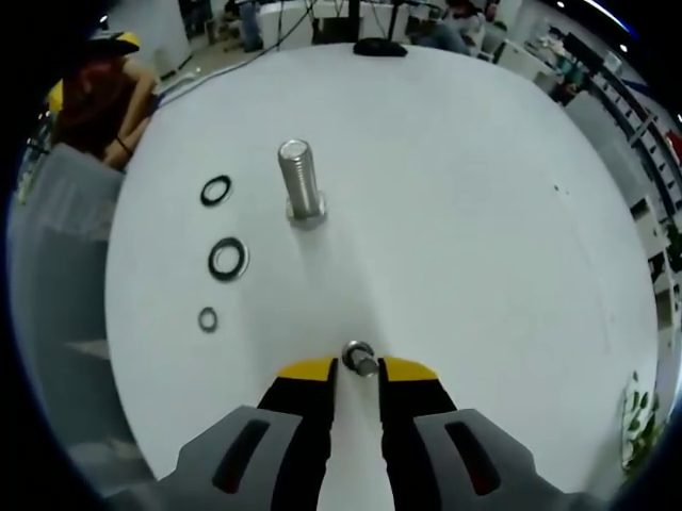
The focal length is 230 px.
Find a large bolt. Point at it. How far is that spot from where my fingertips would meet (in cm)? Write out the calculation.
Where the fingertips would meet: at (355, 362), depth ≈ 12.5 cm
Large bolt: at (301, 184), depth ≈ 12.7 cm
Ahead = object depth - fingertip depth = 12.7 - 12.5 = 0.2 cm
Right of the fingertips ≈ -3.2 cm
Down from the fingertips ≈ -10.6 cm
Straight-line distance = √(ahead² + right² + down²) = √(0.2² + (-3.2)² + (-10.6)²) = 11.1 cm
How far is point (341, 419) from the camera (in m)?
0.121
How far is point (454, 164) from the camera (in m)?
0.198
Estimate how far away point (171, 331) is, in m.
0.133
